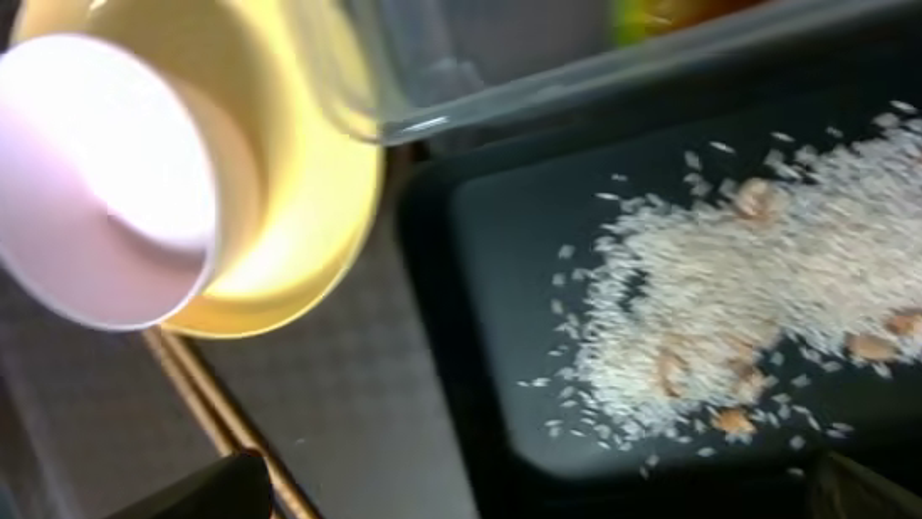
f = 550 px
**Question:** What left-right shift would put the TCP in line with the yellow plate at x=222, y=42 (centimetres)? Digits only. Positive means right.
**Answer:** -14.4

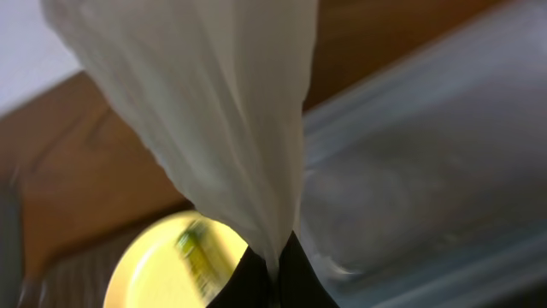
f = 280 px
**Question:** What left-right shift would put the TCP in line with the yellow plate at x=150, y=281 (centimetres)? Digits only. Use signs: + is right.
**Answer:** -12.3

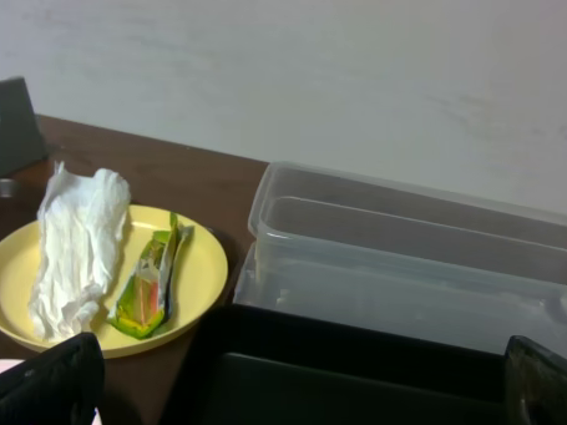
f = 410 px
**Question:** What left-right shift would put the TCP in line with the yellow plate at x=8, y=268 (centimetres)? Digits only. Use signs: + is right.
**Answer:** -23.1

